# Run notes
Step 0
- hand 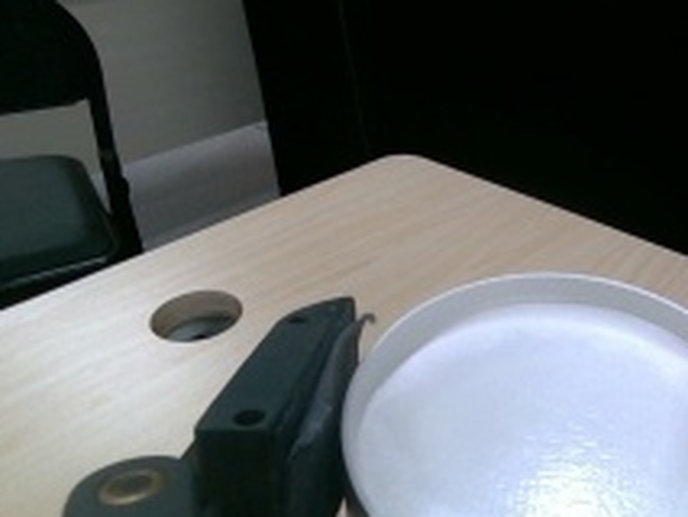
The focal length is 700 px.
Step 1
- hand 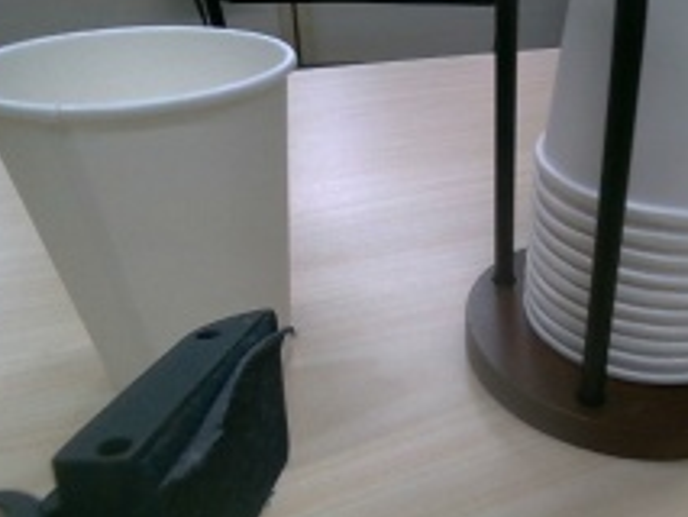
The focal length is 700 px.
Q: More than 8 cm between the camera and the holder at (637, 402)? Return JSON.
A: {"value": true}
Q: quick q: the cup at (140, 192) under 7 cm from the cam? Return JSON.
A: {"value": false}
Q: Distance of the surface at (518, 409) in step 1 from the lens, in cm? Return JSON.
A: {"value_cm": 19.1}
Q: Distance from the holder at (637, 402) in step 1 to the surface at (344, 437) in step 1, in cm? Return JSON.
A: {"value_cm": 8.1}
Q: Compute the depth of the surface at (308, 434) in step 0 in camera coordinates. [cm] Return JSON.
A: {"value_cm": 7.9}
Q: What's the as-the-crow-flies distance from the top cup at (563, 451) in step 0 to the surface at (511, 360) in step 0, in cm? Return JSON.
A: {"value_cm": 1.5}
